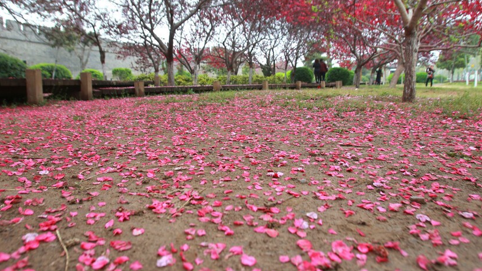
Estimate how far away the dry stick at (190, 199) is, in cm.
221.5
